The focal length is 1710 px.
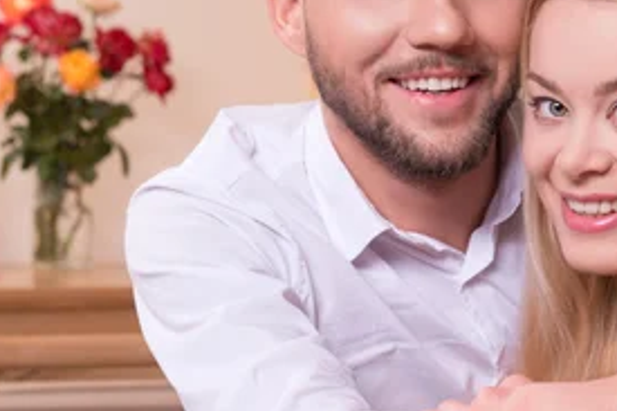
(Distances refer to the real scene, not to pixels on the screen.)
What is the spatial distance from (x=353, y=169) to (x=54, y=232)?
203cm

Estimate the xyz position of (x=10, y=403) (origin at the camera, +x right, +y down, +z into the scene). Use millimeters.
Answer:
(-427, 283, 2480)

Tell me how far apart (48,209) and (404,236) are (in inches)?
81.7

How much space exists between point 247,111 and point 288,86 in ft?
7.54

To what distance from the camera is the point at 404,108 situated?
1684 millimetres

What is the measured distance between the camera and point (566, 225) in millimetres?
1416

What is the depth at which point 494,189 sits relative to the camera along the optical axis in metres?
1.80

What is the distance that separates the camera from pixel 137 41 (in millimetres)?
3774

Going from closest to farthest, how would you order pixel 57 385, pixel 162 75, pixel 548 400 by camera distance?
pixel 548 400 < pixel 57 385 < pixel 162 75

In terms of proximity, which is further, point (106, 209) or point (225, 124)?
point (106, 209)

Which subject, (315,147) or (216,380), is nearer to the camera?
(216,380)

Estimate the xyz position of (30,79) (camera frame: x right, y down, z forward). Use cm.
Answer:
(-58, -26, 363)

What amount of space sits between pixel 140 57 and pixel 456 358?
236 centimetres

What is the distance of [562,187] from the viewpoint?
1412 mm

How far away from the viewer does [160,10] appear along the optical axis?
407cm

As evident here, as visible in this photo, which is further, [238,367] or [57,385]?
[57,385]

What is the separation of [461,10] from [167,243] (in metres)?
0.36

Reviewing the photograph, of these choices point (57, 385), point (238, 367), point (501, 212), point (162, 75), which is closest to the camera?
point (238, 367)

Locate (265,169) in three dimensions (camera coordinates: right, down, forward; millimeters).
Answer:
(-43, -37, 1753)

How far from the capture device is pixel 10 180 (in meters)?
4.00

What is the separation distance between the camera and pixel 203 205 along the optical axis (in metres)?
1.65

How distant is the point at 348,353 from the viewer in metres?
1.65

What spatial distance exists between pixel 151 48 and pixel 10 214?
0.60 meters
